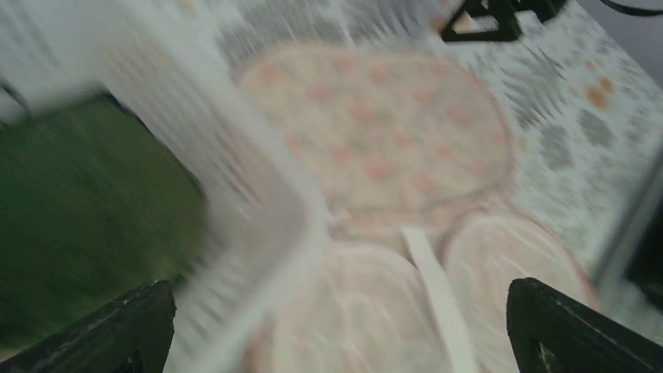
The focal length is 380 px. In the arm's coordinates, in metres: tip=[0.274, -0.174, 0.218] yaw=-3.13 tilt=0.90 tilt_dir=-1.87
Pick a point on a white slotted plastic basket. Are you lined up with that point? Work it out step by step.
White slotted plastic basket: pixel (102, 43)
Spot straight below the gripper: (263, 312)
Gap right in the image ≈ -0.119 m
Gap up in the image ≈ 0.175 m
Image right, in the arm's axes = (cos(yaw), sin(yaw)) = (cos(-3.13), sin(-3.13)) = (-1.000, -0.012)
Image up, in the arm's axes = (-sin(yaw), cos(yaw)) = (0.012, -1.000)
Move = gap right × image right + gap up × image up = -0.119 × (-1.000, -0.012) + 0.175 × (0.012, -1.000) = (0.121, -0.174) m
Target = tip + move = (0.274, -0.174) + (0.121, -0.174) = (0.395, -0.348) m
Length of the move = √(0.121² + (-0.174)²) = 0.212 m
Lined up (within 0.02 m)? 0.212 ≥ 0.02, so no
